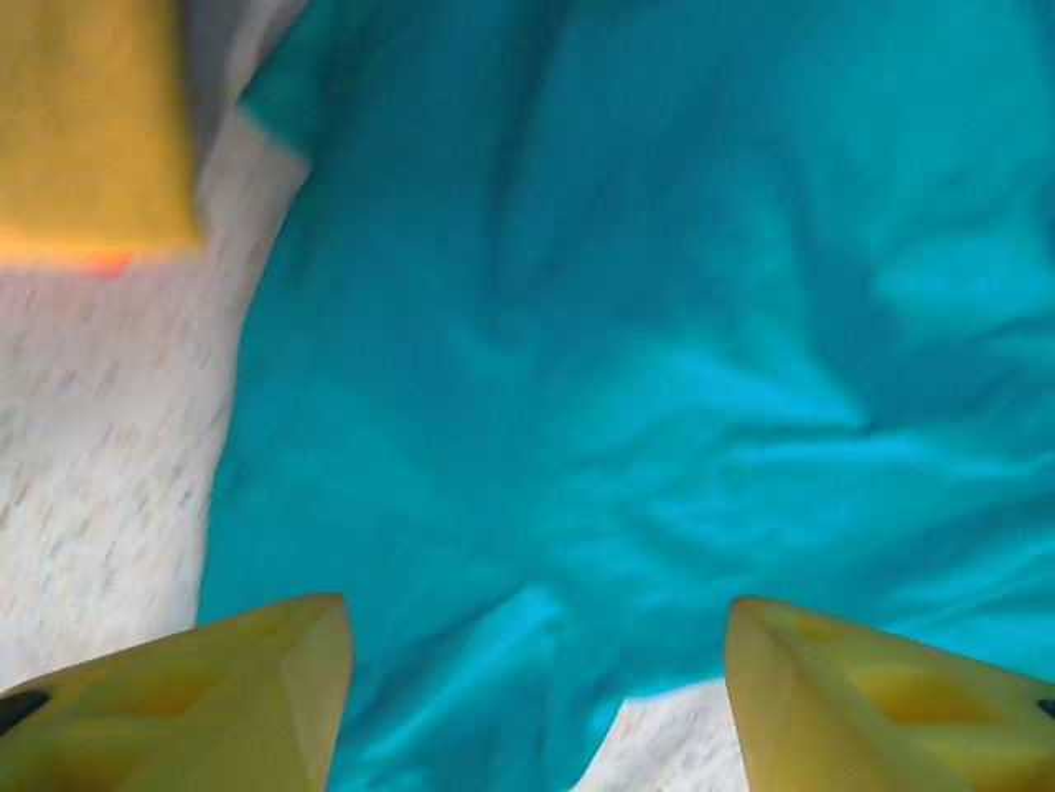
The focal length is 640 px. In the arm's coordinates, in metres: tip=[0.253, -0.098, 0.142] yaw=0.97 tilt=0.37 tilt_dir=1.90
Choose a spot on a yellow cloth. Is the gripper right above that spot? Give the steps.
Yellow cloth: at (96, 149)
Spot straight below the gripper: (452, 430)
Error right in the picture ≈ -0.079 m
Error up in the picture ≈ 0.078 m
Picture right, in the arm's axes = (cos(yaw), sin(yaw)) = (cos(0.97), sin(0.97)) = (0.565, 0.825)
Picture up, in the arm's axes = (-sin(yaw), cos(yaw)) = (-0.825, 0.565)
Move = error right × picture right + error up × picture up = -0.079 × (0.565, 0.825) + 0.078 × (-0.825, 0.565) = (-0.109, -0.021) m
Goal = tip + move = (0.253, -0.098) + (-0.109, -0.021) = (0.144, -0.119) m
Length of the move = √((-0.109)² + (-0.021)²) = 0.111 m
Lined up (within 0.02 m)? 0.111 ≥ 0.02, so no
